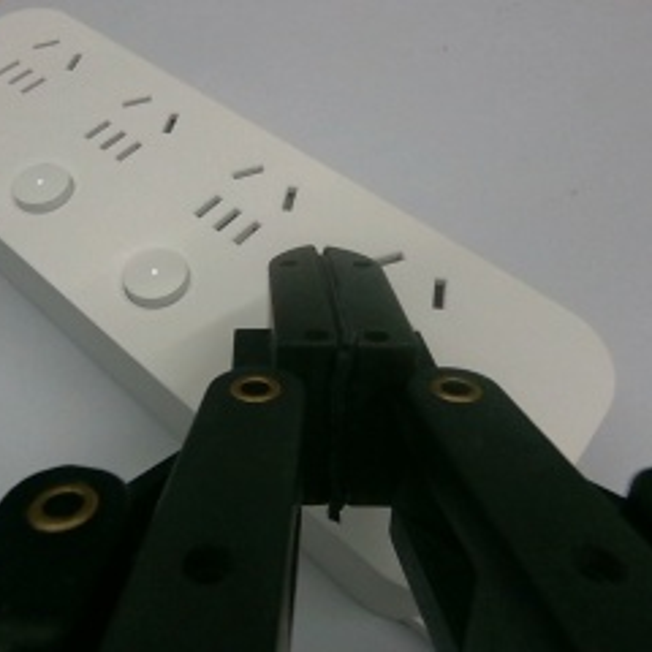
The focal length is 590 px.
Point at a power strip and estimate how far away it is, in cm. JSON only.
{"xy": [131, 196], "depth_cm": 14.7}
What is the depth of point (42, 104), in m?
0.17
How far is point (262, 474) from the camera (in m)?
0.06
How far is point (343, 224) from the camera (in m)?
0.14
